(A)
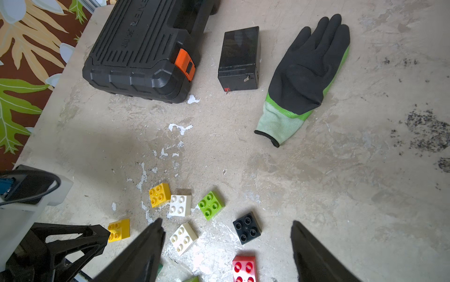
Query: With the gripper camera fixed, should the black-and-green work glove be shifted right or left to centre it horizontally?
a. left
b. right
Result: a
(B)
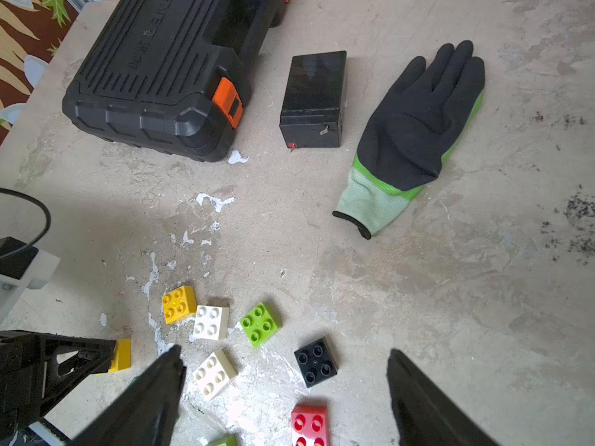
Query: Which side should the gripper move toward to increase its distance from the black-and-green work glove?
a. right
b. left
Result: b
